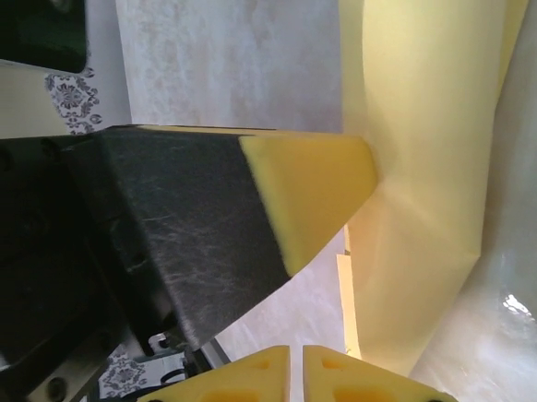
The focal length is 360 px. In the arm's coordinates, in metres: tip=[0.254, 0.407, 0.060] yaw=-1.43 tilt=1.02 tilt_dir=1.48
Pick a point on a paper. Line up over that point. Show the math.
Paper: at (424, 138)
Spot straight below the gripper: (392, 325)
Offset right in the picture ≈ 0.008 m
Offset up in the picture ≈ 0.055 m
Picture right, in the arm's axes = (cos(yaw), sin(yaw)) = (cos(-1.43), sin(-1.43)) = (0.140, -0.990)
Picture up, in the arm's axes = (-sin(yaw), cos(yaw)) = (0.990, 0.140)
Move = offset right × picture right + offset up × picture up = 0.008 × (0.140, -0.990) + 0.055 × (0.990, 0.140) = (0.056, 0.000) m
Goal = tip + move = (0.254, 0.407) + (0.056, 0.000) = (0.310, 0.407) m
Length of the move = √(0.056² + 0.000²) = 0.056 m
Lined up before the move (within 0.02 m)? 0.056 ≥ 0.02, so no
